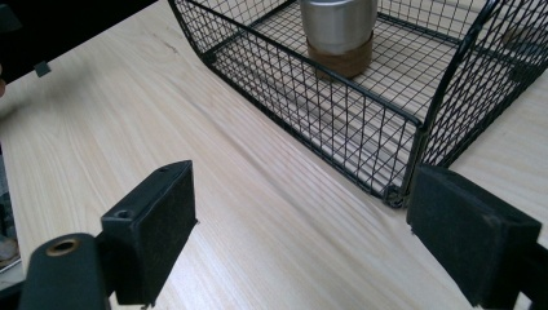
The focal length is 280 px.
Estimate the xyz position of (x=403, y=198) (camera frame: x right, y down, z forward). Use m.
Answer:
(0.099, 0.032, 0.211)

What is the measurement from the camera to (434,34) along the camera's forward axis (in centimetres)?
31.7

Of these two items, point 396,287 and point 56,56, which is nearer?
point 396,287

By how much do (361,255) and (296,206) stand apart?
63mm

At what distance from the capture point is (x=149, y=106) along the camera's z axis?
1.172ft

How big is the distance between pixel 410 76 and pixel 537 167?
0.13 m

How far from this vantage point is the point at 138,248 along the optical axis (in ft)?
0.20

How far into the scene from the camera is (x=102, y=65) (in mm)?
443

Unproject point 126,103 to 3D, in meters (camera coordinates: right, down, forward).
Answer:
(-0.195, -0.069, 0.370)

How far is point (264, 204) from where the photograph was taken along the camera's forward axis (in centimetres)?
24.4

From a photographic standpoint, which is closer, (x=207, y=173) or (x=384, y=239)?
(x=384, y=239)

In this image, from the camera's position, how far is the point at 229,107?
32.4 centimetres

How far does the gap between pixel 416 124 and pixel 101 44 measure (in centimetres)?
53.8

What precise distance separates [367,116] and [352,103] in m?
0.02

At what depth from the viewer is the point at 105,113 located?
36.9cm

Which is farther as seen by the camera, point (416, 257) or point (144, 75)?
point (144, 75)

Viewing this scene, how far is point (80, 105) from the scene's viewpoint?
391 millimetres
